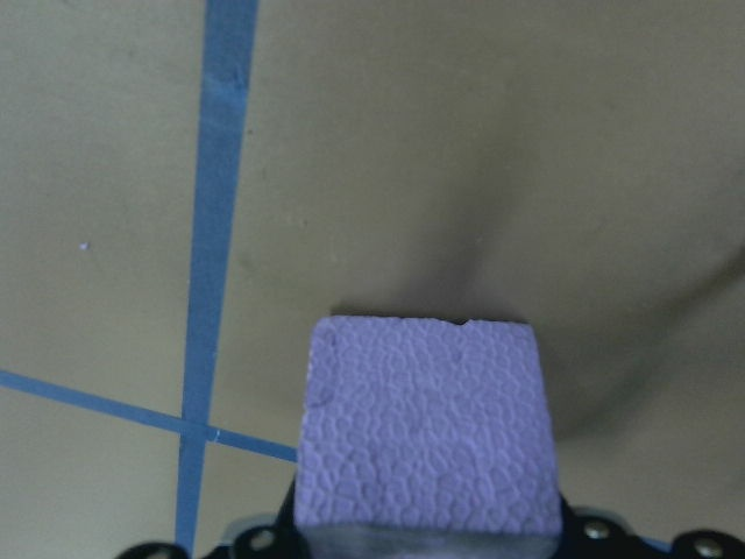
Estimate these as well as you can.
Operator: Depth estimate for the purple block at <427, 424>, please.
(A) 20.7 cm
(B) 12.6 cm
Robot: B
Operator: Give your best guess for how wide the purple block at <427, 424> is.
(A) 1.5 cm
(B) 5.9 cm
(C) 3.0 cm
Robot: B
